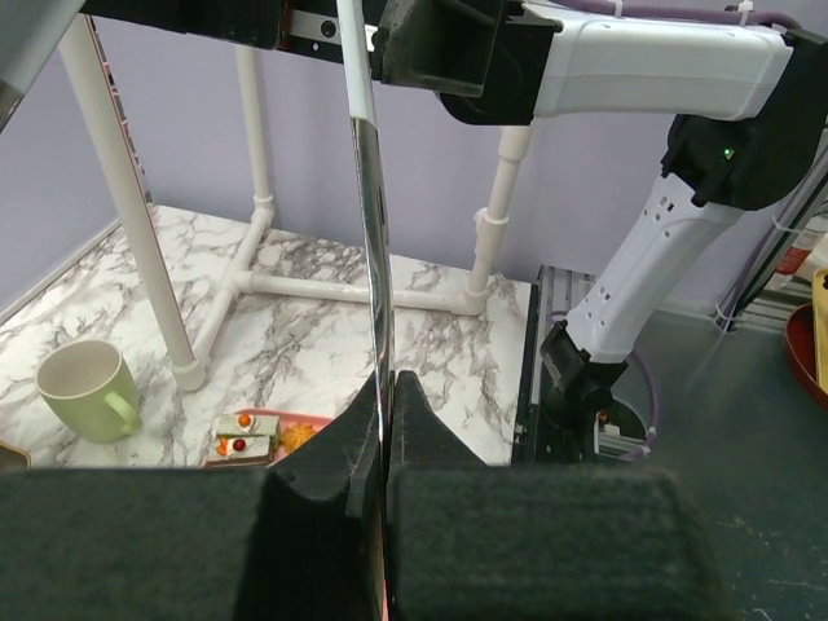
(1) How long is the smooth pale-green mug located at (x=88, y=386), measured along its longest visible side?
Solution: The true length of the smooth pale-green mug located at (x=88, y=386), not its pixel size, is 120 mm.
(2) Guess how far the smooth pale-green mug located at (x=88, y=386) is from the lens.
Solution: The smooth pale-green mug located at (x=88, y=386) is at a depth of 556 mm.
